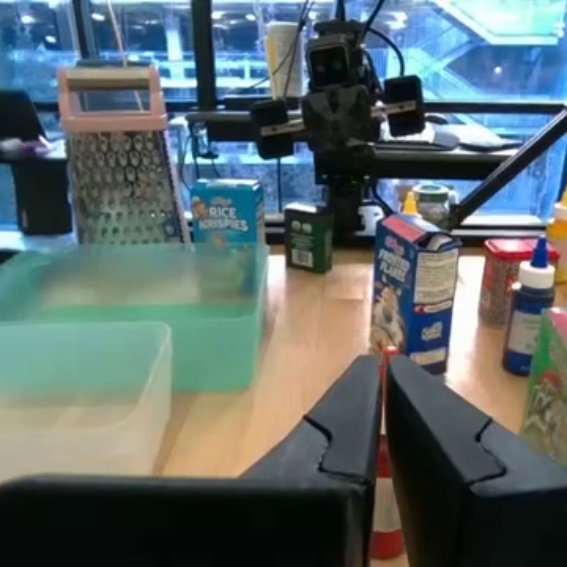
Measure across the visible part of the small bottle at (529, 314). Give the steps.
Actual size ≈ 11.8 cm
Opposite edges: (521, 375), (540, 238)
Size in the image = √((540 − 521)² + (375 − 238)²) = 138 px
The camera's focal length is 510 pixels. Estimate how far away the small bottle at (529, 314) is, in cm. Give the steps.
Distance = focal length × actual size ÷ size in the image = 510 × 11.8 ÷ 138 = 43.6 cm
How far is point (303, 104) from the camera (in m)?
0.547
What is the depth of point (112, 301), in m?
0.561
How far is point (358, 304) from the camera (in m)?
0.571
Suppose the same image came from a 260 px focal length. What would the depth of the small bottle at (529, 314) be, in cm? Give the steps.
Distance = focal length × actual size ÷ size in the image = 260 × 11.8 ÷ 138 = 22.2 cm
